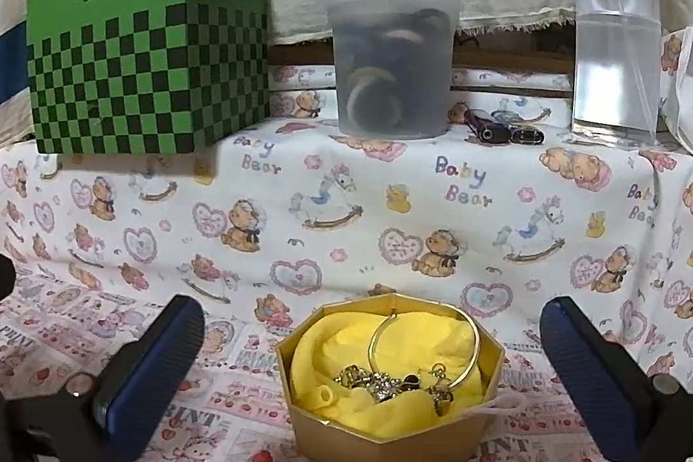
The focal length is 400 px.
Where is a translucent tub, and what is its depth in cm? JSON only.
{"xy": [393, 58], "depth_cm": 23.7}
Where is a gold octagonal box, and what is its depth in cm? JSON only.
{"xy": [390, 450], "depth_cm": 14.3}
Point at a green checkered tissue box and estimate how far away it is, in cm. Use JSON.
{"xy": [150, 61], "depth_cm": 20.7}
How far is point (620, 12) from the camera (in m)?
0.23
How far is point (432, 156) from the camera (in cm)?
23.2
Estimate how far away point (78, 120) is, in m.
0.23
